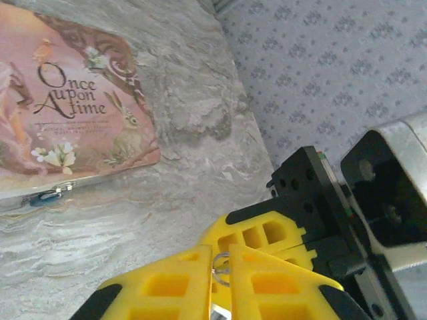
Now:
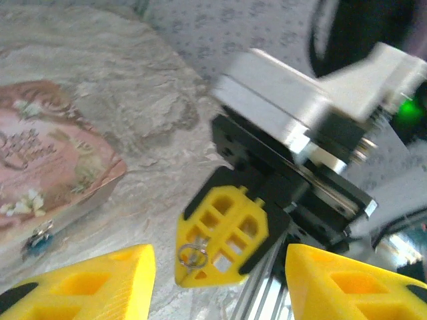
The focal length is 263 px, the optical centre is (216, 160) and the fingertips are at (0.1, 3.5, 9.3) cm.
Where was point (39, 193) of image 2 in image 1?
[74, 149]
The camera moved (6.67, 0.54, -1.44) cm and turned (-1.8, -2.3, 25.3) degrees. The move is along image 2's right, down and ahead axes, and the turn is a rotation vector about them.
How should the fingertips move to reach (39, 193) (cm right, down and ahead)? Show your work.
In image 1: (74, 149)
Lens distortion: small
Corrected for the turn = (74, 149) rotated by (1.8, 2.3, -25.3) degrees = (94, 199)
Shift in x = 94 - 39 = 55 px
Pixels from centre = 94 - 216 = -122 px
Depth = (focal length * move right - pixels from centre * move ahead) / shift = (263 * 6.67 - (-122) * (-1.44)) / 55 = (1754.21 - 175.68) / 55 = 1578.53 / 55 = 28.7 cm
Right of the camera ≈ -19.6 cm
Down from the camera ≈ 3.6 cm
Offset = (right, down, depth) - fingertips = (-19.6, 3.6, 28.7) - (0.1, 3.5, 9.3) = (-19.7, 0.1, 19.4) cm
Would the fingertips close on that exact spot? no
